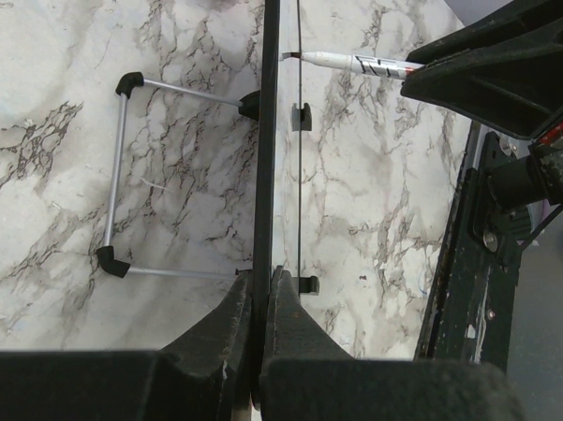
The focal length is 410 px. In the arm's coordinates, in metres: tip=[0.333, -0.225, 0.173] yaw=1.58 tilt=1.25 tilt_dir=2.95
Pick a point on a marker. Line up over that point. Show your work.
Marker: at (391, 69)
Spot straight below the gripper: (151, 321)
Gap right in the picture ≈ 0.084 m
Gap up in the picture ≈ 0.133 m
Picture right, in the arm's axes = (cos(yaw), sin(yaw)) = (cos(1.58), sin(1.58)) = (-0.009, 1.000)
Picture up, in the arm's axes = (-sin(yaw), cos(yaw)) = (-1.000, -0.009)
Move = gap right × picture right + gap up × picture up = 0.084 × (-0.009, 1.000) + 0.133 × (-1.000, -0.009) = (-0.134, 0.083) m
New position = tip + move = (0.333, -0.225) + (-0.134, 0.083) = (0.199, -0.142) m
Distance to move = √((-0.134)² + 0.083²) = 0.158 m
Already lined up (within 0.02 m)? 0.158 ≥ 0.02, so no
